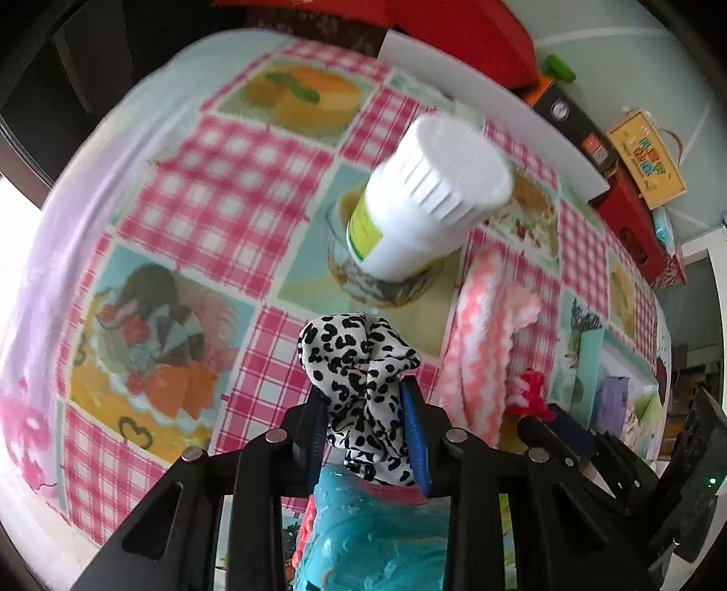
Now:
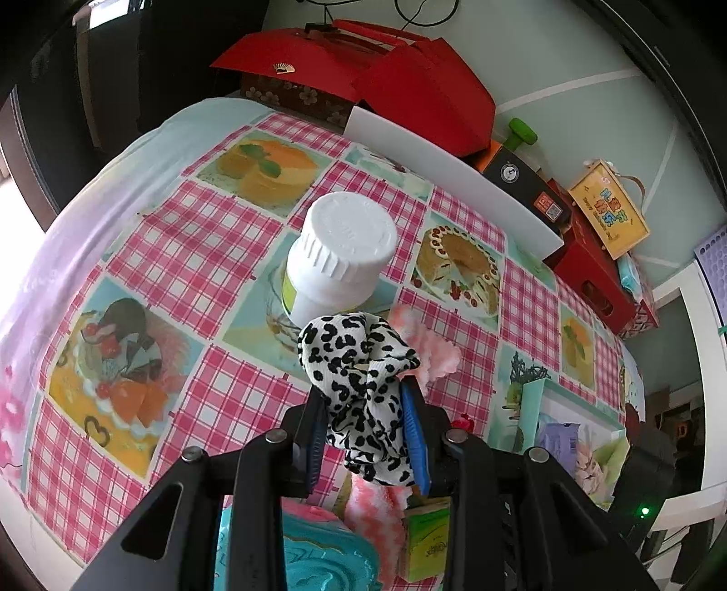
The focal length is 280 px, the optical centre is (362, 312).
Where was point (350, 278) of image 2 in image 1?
[465, 222]
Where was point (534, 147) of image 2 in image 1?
[572, 86]
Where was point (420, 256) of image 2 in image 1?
hidden
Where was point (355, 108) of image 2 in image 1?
[389, 33]
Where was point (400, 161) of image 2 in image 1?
[447, 89]
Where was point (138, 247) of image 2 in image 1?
[155, 200]
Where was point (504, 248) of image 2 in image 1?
[557, 188]
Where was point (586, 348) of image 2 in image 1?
[629, 297]
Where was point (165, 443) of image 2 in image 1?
[221, 434]
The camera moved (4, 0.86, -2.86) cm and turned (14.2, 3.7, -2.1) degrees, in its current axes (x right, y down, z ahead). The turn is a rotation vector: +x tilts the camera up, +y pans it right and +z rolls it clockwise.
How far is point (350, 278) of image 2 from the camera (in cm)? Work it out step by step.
In image 1: (465, 222)
Lens distortion: too large to triangulate
Depth by eye ≈ 13.5 cm
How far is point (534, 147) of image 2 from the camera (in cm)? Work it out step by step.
In image 1: (572, 86)
Lens distortion: too large to triangulate
Depth by eye ≈ 48.2 cm
